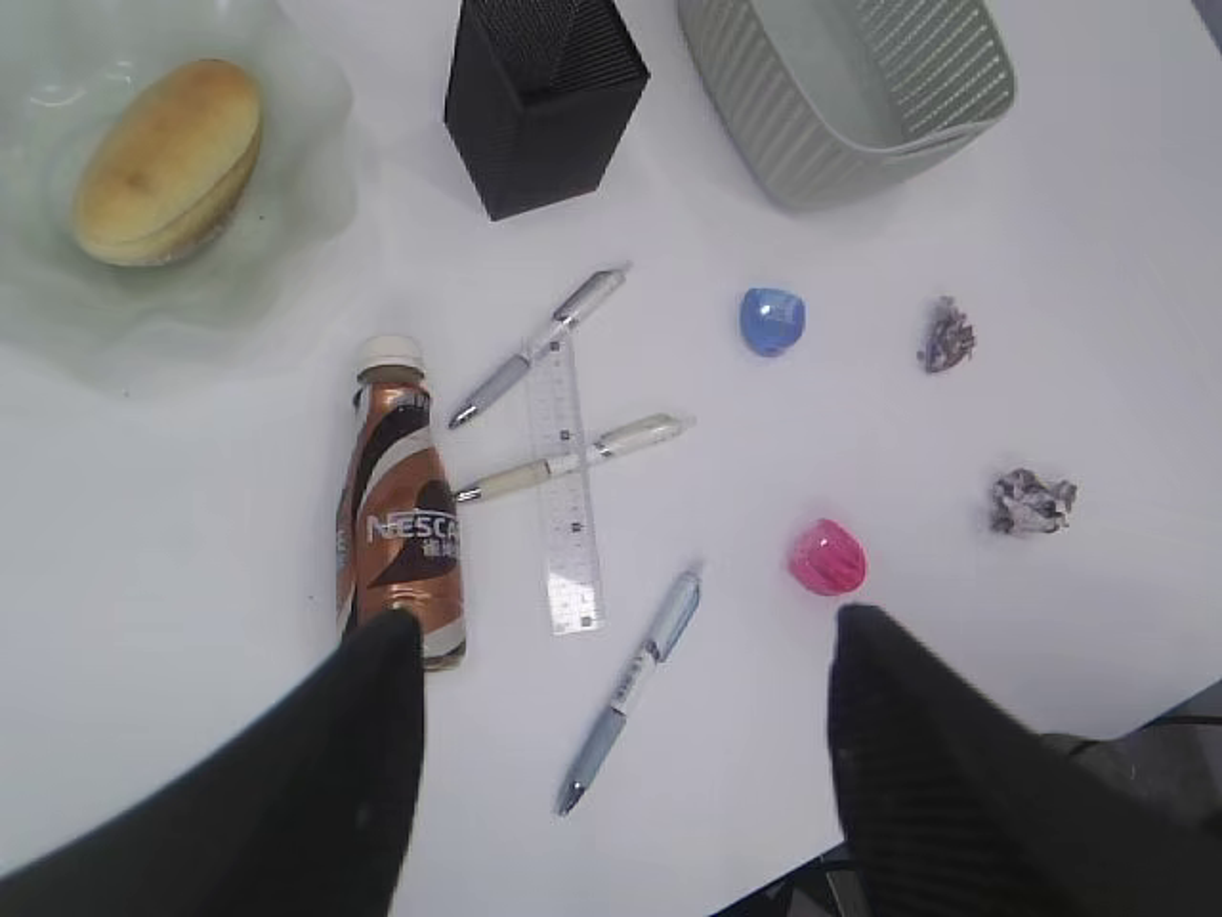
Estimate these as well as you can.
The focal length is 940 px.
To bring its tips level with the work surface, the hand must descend 36.5 cm.
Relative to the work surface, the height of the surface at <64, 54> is 2.2 cm.
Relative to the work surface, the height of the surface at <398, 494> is 5.3 cm.
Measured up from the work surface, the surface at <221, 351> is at 0.0 cm.
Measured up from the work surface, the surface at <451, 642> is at 5.1 cm.
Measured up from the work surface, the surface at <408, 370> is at 4.0 cm.
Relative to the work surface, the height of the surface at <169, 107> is 6.3 cm.
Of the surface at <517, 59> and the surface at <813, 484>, the surface at <813, 484> is lower.
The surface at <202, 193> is 5.2 cm above the work surface.
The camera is 48.4 cm above the work surface.
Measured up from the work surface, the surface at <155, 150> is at 6.4 cm.
